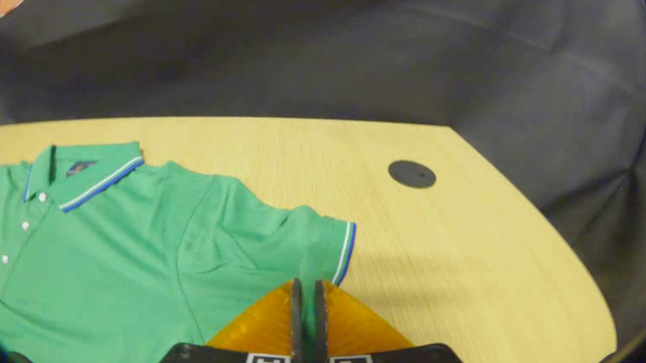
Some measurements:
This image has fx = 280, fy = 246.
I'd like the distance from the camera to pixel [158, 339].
10.7 centimeters

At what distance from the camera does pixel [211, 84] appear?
34.8 centimeters

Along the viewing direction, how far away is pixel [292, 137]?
33.2 centimeters

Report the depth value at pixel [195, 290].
14.0 centimeters

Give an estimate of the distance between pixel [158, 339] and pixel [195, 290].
4.6 centimeters

